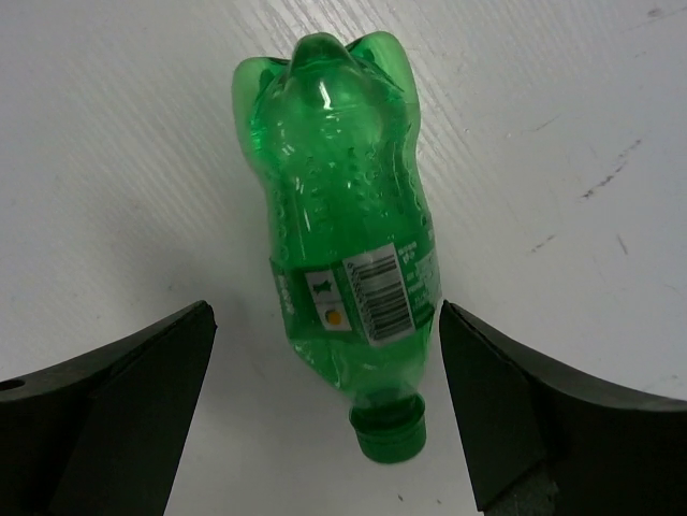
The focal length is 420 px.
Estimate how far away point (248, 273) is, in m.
0.19
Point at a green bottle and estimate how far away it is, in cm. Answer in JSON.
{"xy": [327, 118], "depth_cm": 12.4}
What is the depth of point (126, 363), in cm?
9.0
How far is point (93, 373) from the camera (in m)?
0.08
